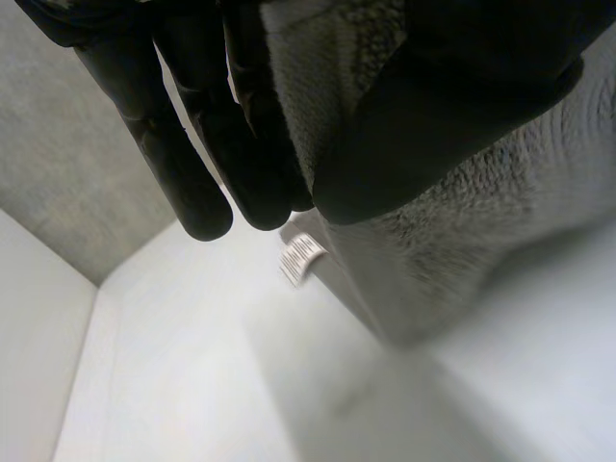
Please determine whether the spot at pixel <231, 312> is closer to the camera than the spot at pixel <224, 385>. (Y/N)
N
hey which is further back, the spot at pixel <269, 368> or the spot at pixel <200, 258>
My answer is the spot at pixel <200, 258>.
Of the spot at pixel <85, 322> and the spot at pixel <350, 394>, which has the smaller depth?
It's the spot at pixel <350, 394>.
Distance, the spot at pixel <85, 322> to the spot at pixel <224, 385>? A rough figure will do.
It's about 38 centimeters.
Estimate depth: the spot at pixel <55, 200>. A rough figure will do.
Somewhere near 62 centimeters.
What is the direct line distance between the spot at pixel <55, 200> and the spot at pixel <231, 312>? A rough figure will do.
Around 45 centimeters, point to point.
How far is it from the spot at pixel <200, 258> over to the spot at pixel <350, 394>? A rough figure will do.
33 centimeters or so.
